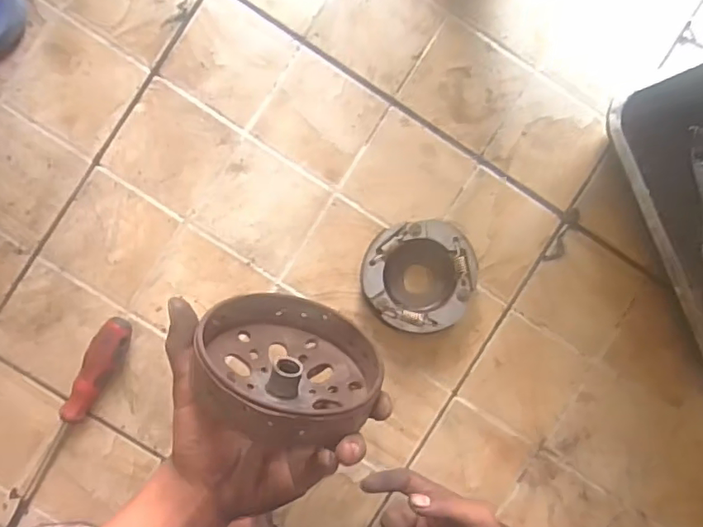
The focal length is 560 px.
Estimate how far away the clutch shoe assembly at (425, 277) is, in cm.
52.7
